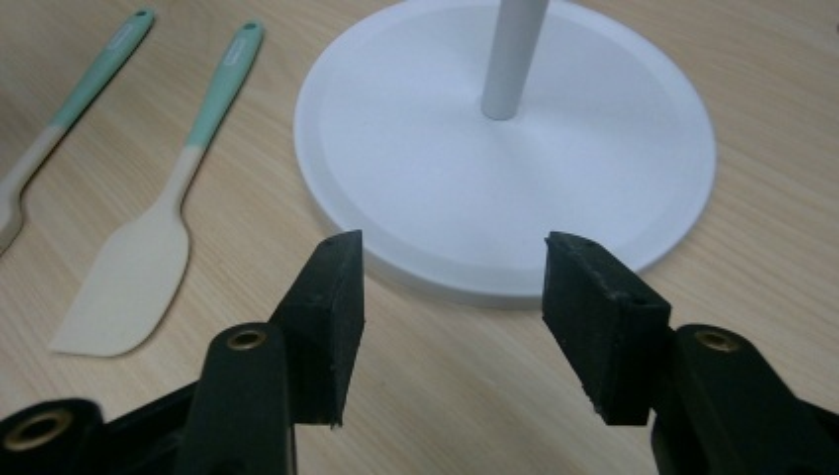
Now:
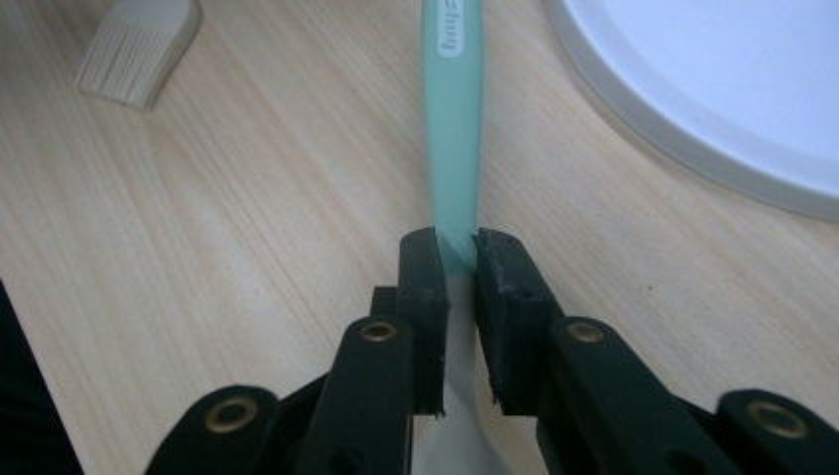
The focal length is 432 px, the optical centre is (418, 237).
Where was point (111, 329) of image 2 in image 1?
out of view
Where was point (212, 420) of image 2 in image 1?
on the gripper
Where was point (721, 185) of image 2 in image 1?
[430, 294]
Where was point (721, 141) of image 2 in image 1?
[414, 266]
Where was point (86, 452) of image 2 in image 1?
out of view
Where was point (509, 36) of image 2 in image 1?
[277, 206]
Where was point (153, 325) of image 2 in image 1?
out of view
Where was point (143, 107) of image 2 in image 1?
out of view
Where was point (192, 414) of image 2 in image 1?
on the gripper
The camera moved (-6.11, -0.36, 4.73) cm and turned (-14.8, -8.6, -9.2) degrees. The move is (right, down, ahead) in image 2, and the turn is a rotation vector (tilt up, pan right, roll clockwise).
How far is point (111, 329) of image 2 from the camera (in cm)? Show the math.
In image 1: out of view, so can't triangulate
Estimated depth: about 13.4 cm
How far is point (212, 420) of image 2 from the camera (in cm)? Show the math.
In image 1: it moves with the camera, so can't triangulate
Estimated depth: about 5.5 cm
